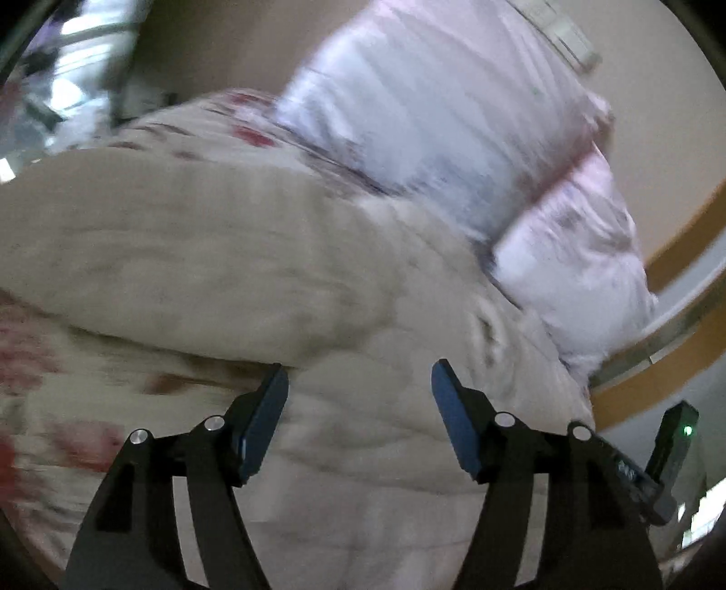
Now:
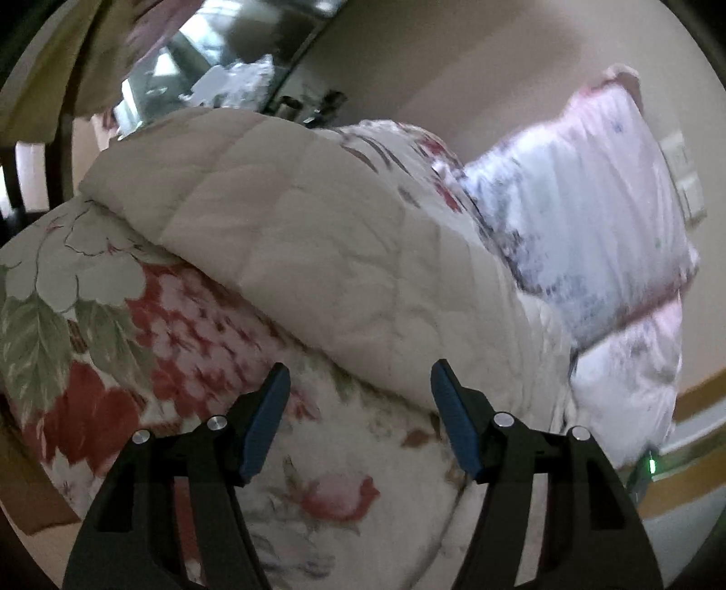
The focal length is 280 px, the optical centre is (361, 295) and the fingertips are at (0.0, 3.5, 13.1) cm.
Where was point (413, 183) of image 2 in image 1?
[196, 141]
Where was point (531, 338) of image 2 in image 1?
[384, 246]
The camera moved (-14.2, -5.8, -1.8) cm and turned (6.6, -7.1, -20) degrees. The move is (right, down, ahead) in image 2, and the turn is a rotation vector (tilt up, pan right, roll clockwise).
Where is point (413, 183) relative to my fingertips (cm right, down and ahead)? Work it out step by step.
Match in image 1: (196, 141)
Lens distortion: too large to triangulate
Depth by eye ≈ 25.5 cm
Right of the camera ≈ 5.0 cm
Down from the camera ≈ -10.9 cm
Offset = (right, down, depth) - fingertips = (5.0, -10.9, 25.5) - (0.0, 3.5, 13.1) = (5.0, -14.4, 12.4) cm
If I closed now, would that point be between the fingertips? no
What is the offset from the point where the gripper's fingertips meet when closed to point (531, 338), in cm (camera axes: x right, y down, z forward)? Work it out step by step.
Match in image 1: (384, 246)
Lens distortion: too large to triangulate
Depth by eye ≈ 27.5 cm
Right of the camera ≈ 19.4 cm
Down from the camera ≈ 5.0 cm
Offset = (right, down, depth) - fingertips = (19.4, 5.0, 27.5) - (0.0, 3.5, 13.1) = (19.4, 1.5, 14.4) cm
If I closed now, would that point be between the fingertips? no
